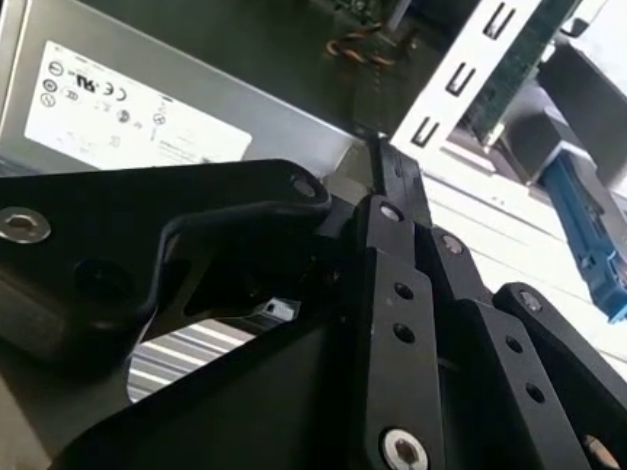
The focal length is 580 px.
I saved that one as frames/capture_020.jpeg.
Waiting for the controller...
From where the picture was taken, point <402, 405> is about 7.0 centimeters away.
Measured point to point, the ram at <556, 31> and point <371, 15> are 11.1 centimeters apart.
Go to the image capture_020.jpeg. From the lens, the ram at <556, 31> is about 25.5 centimeters away.
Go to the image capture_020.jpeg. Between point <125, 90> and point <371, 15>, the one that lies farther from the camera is point <371, 15>.
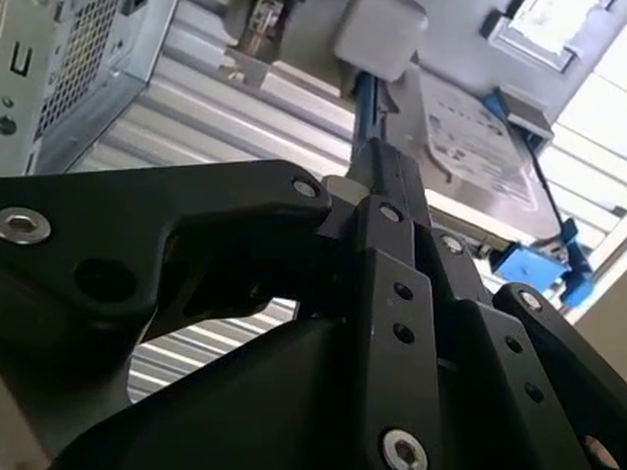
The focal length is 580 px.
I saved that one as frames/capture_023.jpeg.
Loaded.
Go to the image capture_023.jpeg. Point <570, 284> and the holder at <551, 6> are 16.4 centimeters apart.
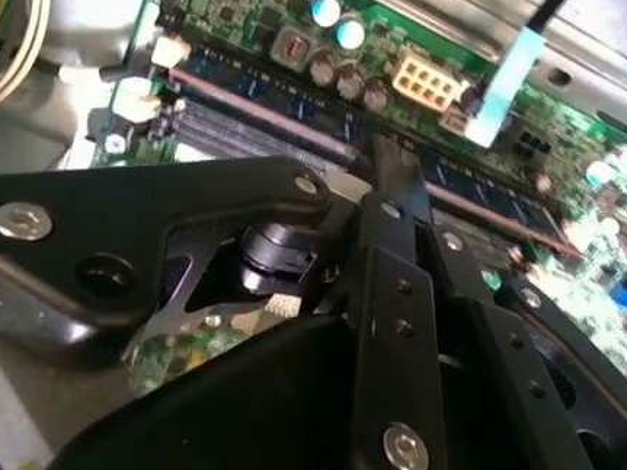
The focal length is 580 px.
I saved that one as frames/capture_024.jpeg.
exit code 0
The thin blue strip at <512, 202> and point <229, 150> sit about 9.4 centimeters from each other.
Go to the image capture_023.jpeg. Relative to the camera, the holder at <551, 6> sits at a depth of 30.5 centimeters.
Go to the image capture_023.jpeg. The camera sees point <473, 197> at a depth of 24.8 centimeters.
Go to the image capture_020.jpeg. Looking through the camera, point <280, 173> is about 11.4 centimeters away.
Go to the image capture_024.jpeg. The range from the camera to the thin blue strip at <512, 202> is 18.3 centimeters.
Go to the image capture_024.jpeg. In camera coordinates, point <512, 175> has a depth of 19.2 centimeters.
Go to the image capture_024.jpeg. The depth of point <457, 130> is 17.8 centimeters.
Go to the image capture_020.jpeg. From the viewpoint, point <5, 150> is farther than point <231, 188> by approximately 12.9 centimeters.
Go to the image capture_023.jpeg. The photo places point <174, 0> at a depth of 33.5 centimeters.
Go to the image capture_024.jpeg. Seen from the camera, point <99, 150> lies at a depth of 19.6 centimeters.
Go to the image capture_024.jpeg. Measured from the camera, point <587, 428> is 9.6 centimeters away.
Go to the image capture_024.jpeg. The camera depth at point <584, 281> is 22.1 centimeters.
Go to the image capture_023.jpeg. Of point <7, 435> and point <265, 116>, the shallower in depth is point <7, 435>.
